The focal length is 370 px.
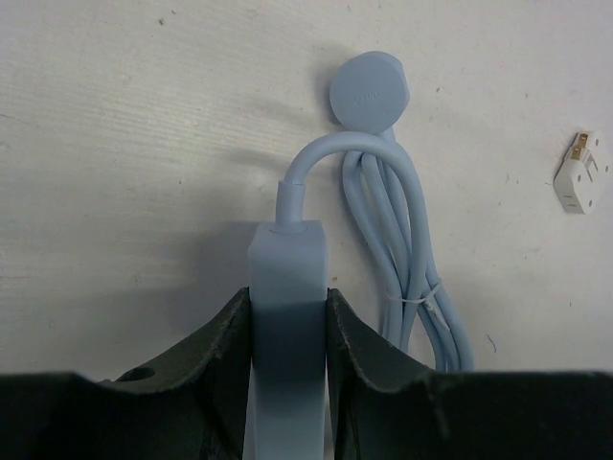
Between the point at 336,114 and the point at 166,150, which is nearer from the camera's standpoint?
the point at 166,150

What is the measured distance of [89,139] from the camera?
13.6cm

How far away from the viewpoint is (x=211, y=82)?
0.512ft

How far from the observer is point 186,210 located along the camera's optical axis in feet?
0.519

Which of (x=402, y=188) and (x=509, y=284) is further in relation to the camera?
(x=509, y=284)

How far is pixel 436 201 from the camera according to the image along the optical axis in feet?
0.794

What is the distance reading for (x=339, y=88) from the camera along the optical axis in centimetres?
17.5

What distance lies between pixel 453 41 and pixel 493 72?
0.046 metres

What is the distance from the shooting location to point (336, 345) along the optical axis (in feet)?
0.298

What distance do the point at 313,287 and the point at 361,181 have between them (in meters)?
0.093

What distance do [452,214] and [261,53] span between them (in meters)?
0.161

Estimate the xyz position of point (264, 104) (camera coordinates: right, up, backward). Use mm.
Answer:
(-22, 58, -170)

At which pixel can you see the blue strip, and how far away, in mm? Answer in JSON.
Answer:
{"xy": [287, 278], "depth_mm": 120}

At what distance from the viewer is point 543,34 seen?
280 millimetres

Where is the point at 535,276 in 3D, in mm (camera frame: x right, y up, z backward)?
(197, -38, -327)

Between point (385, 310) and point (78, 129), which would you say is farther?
point (385, 310)

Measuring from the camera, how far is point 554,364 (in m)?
0.373

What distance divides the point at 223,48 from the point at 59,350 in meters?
0.137
